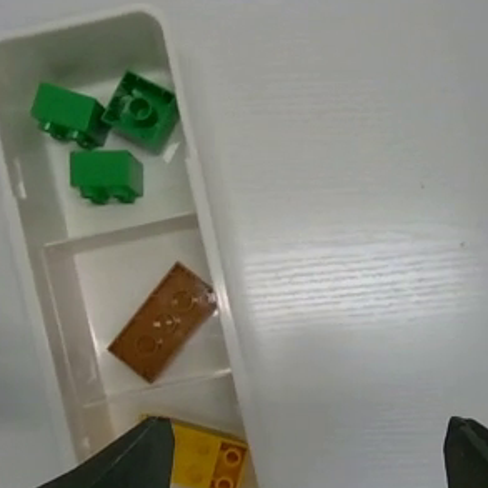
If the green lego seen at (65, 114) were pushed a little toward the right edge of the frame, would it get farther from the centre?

no

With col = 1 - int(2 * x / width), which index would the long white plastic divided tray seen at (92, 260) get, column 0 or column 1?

column 1

